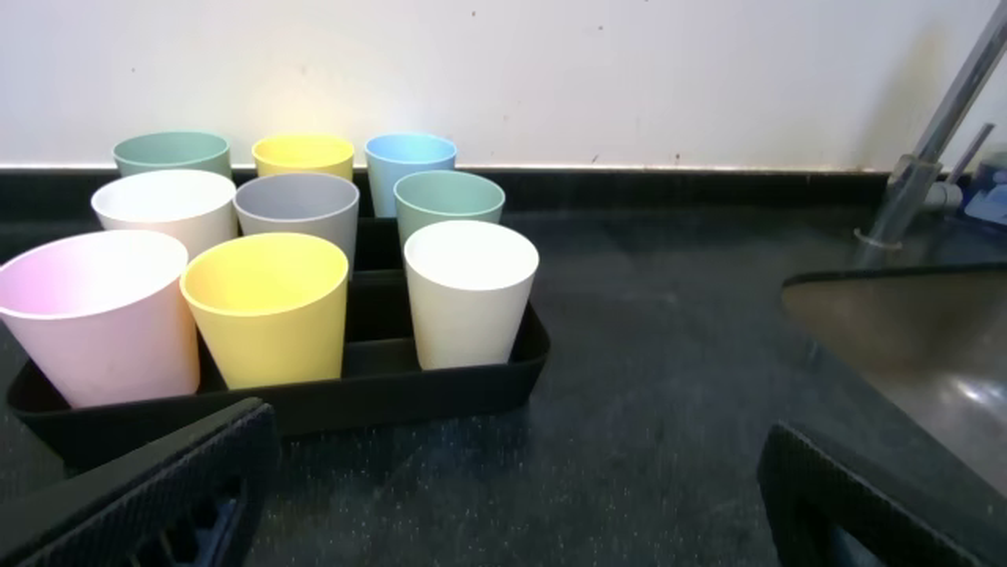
From where the picture was taken, the white cup seen at (469, 259) is about 32.2 centimetres away.
Width-wise, the white cup seen at (469, 259) comes in at 6.5 centimetres.
The pink cup seen at (96, 315) has a depth from the camera of 21.0 centimetres.
A straight line from the black tray seen at (386, 392) to the pink cup seen at (96, 315) would be 13.2 centimetres long.
